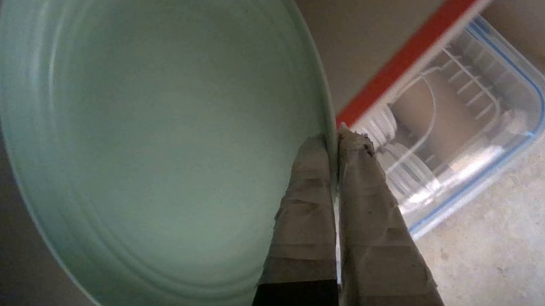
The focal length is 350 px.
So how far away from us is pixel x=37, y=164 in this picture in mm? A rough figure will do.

approx. 215 millimeters

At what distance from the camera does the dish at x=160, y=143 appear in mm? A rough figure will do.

approx. 205 millimeters

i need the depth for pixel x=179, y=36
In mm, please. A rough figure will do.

approx. 182 millimeters

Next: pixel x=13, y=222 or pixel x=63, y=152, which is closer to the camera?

pixel x=63, y=152

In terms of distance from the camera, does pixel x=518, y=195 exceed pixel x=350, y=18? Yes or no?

yes

